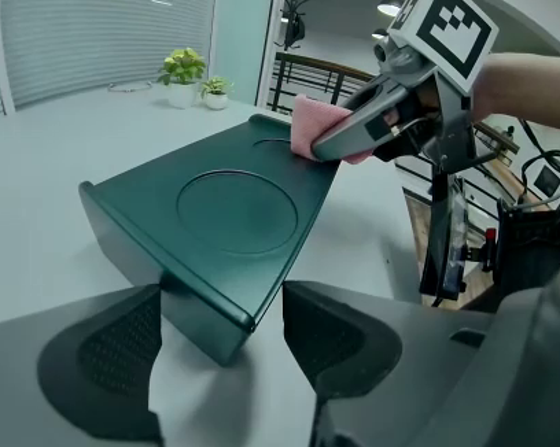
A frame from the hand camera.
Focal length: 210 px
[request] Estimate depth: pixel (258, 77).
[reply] About 165.7 cm.
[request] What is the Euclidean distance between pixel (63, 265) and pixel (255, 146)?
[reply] About 21.5 cm.
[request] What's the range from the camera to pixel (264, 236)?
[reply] About 12.0 cm.
